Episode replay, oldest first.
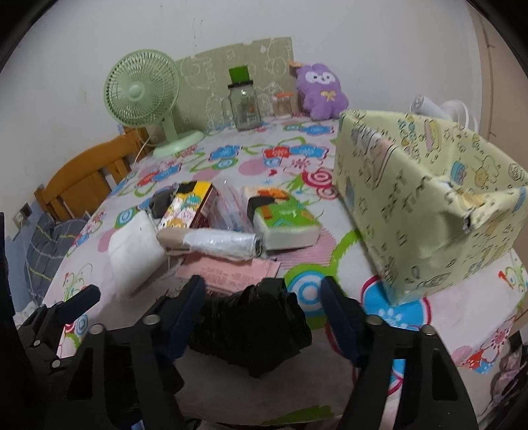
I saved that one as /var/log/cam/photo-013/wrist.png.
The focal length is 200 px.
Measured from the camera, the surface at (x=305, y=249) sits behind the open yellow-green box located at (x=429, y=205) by 111 mm.
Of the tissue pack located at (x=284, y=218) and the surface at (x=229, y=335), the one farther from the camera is the tissue pack located at (x=284, y=218).
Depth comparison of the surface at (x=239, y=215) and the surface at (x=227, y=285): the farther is the surface at (x=239, y=215).
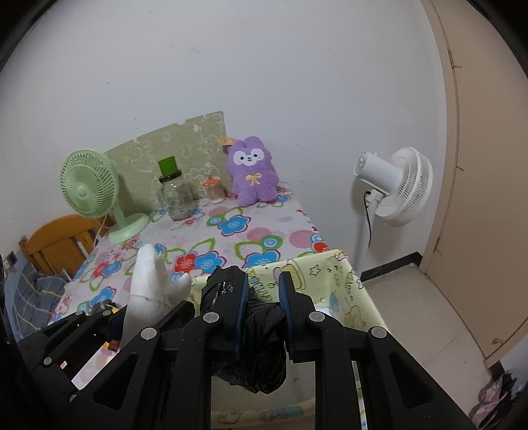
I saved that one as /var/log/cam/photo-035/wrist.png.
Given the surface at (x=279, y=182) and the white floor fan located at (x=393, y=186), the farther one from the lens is the surface at (x=279, y=182).
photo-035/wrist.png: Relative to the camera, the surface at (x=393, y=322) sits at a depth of 839 mm.
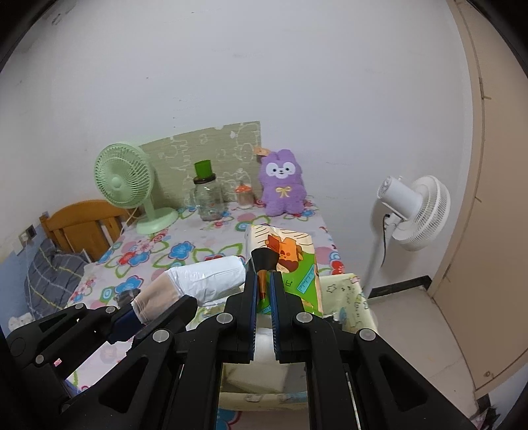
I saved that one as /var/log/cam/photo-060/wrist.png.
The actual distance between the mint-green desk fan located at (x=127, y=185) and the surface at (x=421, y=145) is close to 1093 mm.
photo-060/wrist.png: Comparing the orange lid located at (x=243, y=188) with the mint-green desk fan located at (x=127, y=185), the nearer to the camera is the mint-green desk fan.
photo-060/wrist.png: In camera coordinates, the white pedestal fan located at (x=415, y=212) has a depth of 545 mm.
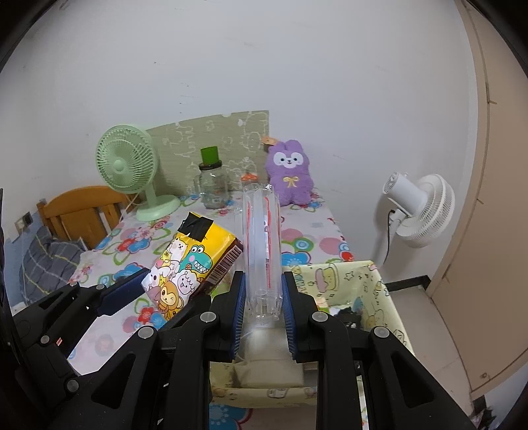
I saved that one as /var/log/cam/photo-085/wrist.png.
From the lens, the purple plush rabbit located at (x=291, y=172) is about 581 mm away.
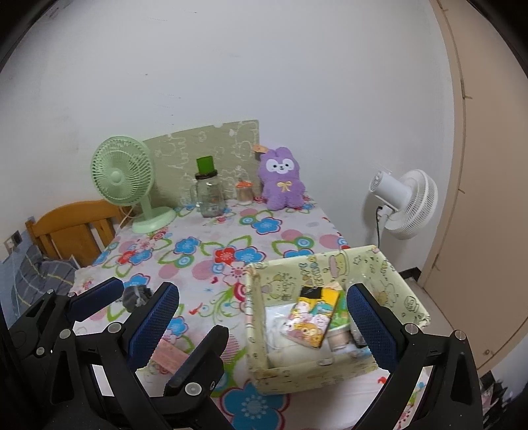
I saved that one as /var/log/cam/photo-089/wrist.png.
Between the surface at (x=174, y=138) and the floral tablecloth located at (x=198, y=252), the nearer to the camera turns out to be the floral tablecloth located at (x=198, y=252).
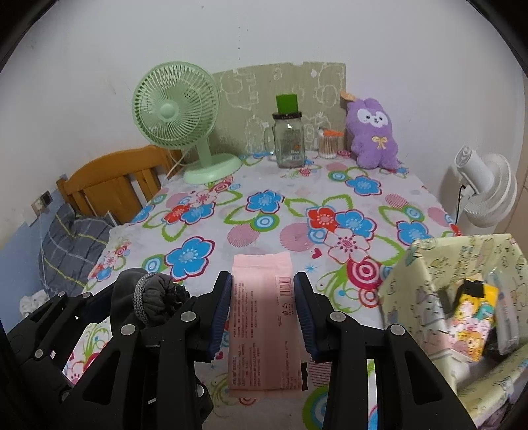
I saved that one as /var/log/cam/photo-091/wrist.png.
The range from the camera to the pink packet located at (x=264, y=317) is 106 mm.
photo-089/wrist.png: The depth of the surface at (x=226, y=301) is 334 mm.
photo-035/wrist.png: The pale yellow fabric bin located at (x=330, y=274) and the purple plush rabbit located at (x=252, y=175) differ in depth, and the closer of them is the pale yellow fabric bin.
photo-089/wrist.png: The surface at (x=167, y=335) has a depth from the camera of 272 mm.
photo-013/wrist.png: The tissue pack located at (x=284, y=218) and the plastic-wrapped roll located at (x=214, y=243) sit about 60 mm from each other.
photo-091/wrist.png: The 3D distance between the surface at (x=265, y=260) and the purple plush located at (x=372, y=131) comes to 479 mm.
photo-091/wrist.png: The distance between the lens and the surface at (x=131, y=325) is 65 mm.
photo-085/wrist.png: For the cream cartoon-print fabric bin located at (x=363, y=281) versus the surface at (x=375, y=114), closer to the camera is the cream cartoon-print fabric bin located at (x=363, y=281).
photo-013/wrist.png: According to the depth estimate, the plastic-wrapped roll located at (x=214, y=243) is 162 mm from the camera.
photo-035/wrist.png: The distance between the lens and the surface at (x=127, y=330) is 97 mm.
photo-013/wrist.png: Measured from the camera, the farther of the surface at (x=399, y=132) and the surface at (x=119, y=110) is the surface at (x=119, y=110).
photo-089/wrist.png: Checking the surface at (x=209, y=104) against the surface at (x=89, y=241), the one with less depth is the surface at (x=209, y=104).
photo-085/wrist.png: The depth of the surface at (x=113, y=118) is 565 mm.
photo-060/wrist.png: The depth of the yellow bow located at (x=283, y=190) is 595 mm.
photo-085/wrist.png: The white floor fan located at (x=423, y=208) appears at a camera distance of 530 mm.
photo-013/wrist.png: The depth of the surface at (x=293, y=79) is 536 mm.
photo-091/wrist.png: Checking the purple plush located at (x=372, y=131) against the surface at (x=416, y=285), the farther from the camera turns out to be the purple plush located at (x=372, y=131).
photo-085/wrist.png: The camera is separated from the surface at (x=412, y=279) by 1036 mm.
